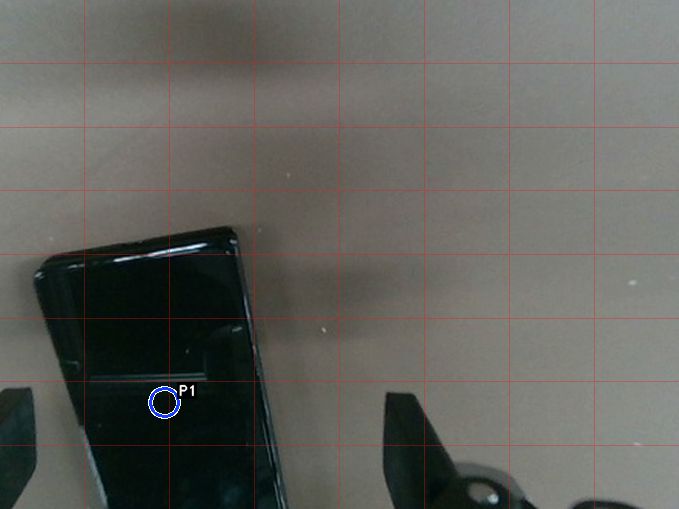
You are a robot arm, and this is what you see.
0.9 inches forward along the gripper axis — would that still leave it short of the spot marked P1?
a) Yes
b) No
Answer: a) Yes
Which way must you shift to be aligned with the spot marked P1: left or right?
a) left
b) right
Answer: a) left
